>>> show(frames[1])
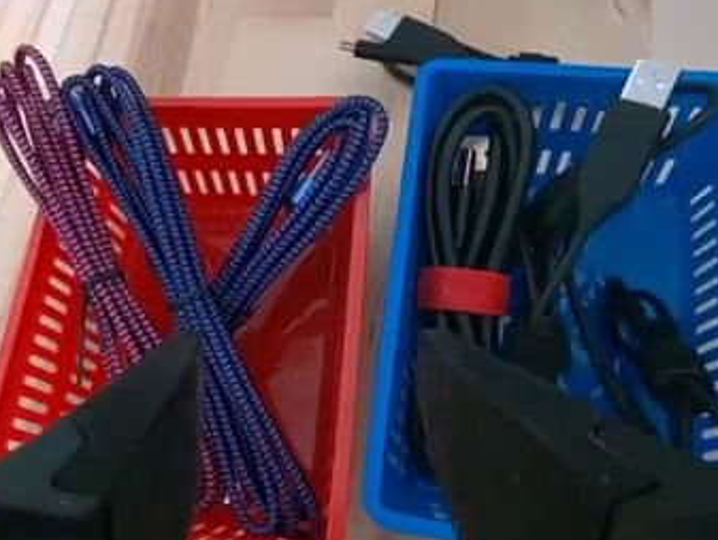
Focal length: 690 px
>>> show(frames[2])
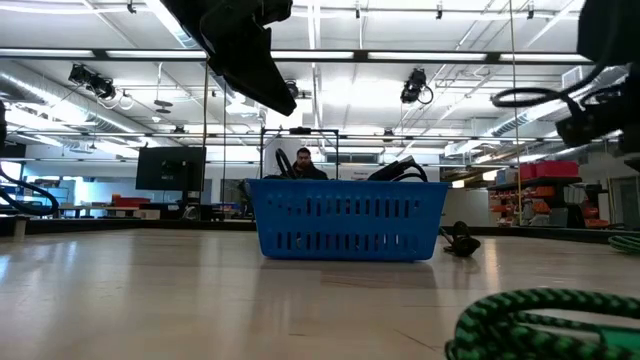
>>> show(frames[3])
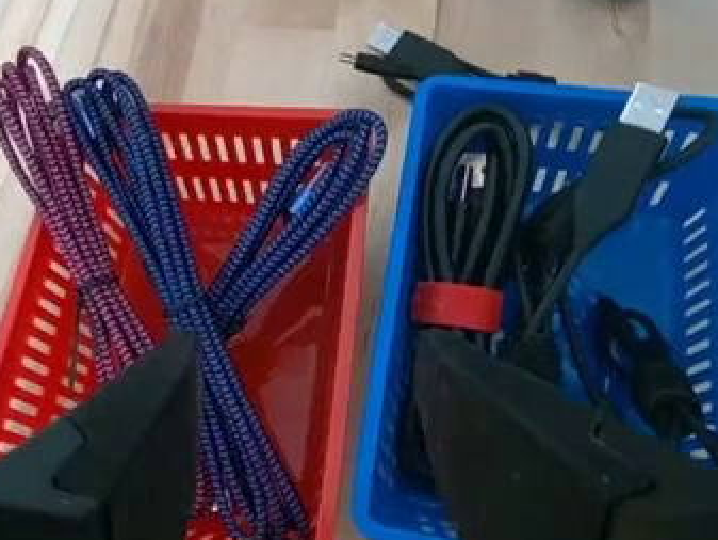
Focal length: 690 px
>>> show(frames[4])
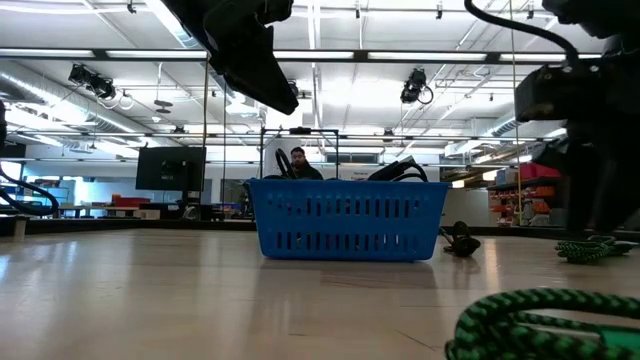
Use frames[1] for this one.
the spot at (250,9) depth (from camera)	33.0 cm.
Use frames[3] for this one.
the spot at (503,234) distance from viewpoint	22.9 cm.
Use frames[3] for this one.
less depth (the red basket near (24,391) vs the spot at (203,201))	The red basket near (24,391).
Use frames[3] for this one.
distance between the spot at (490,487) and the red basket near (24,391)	18.2 cm.
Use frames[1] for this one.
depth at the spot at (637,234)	27.5 cm.
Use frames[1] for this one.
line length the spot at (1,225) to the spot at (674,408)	26.9 cm.
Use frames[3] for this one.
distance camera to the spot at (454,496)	9.6 cm.
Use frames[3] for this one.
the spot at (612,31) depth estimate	32.4 cm.
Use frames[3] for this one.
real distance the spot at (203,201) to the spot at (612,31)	19.8 cm.
